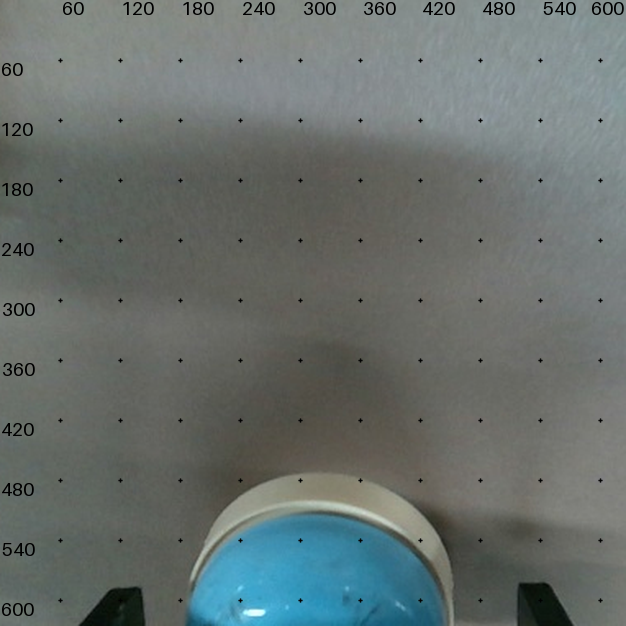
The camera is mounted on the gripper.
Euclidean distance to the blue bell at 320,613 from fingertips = 4 cm
